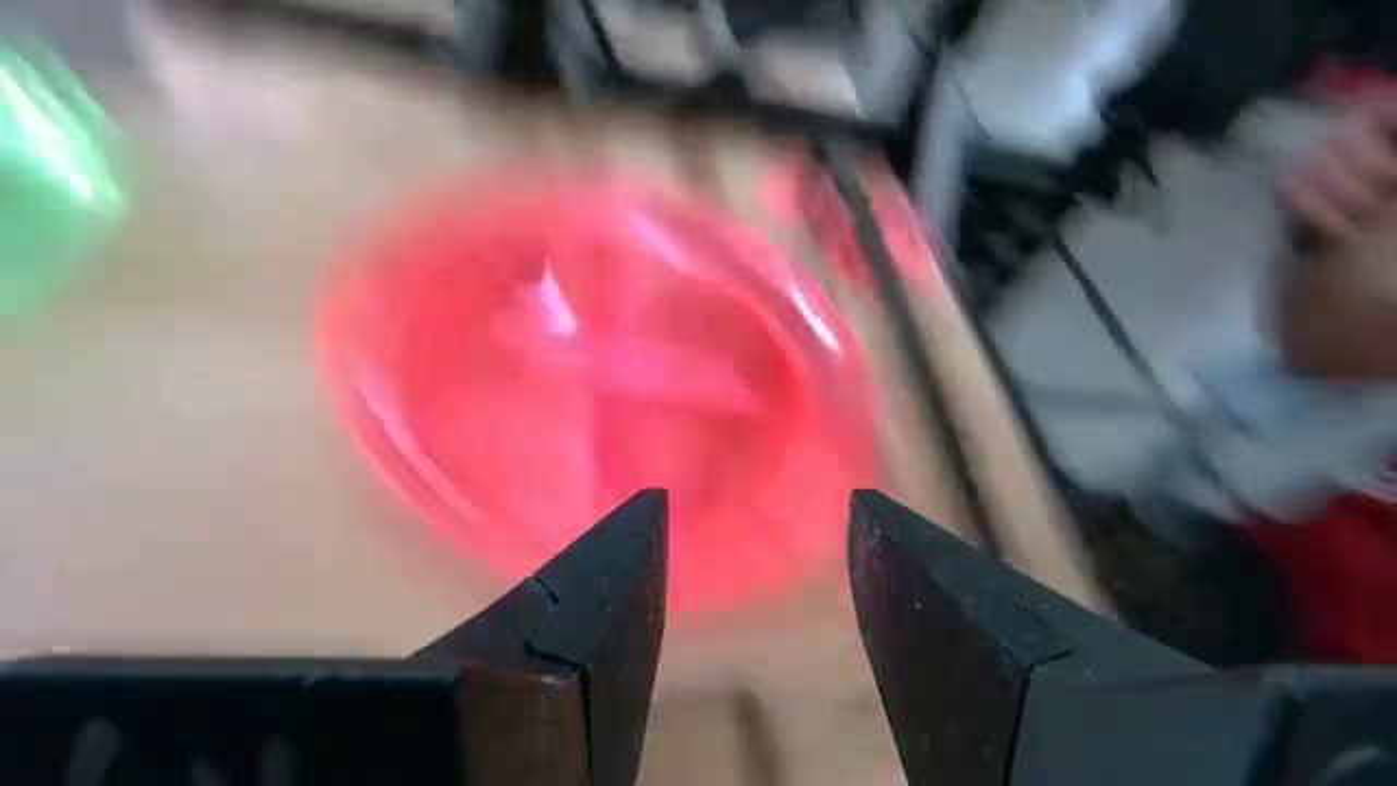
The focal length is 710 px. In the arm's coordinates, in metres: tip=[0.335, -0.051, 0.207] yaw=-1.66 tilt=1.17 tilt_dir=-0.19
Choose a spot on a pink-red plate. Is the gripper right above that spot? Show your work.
Pink-red plate: at (590, 374)
Going straight down, the gripper lands at: (675, 715)
Gap right in the picture: about -0.032 m
Gap up in the picture: about 0.102 m
Picture right, in the arm's axes = (cos(yaw), sin(yaw)) = (cos(-1.66), sin(-1.66)) = (-0.089, -0.996)
Picture up, in the arm's axes = (-sin(yaw), cos(yaw)) = (0.996, -0.089)
Move = gap right * picture right + gap up * picture up = -0.032 * (-0.089, -0.996) + 0.102 * (0.996, -0.089) = (0.104, 0.023) m
New position = tip + move = (0.335, -0.051) + (0.104, 0.023) = (0.439, -0.028) m
Distance to move = sqrt(0.104^2 + 0.023^2) = 0.107 m
Lined up (within 0.02 m)? 0.107 >= 0.02, so no
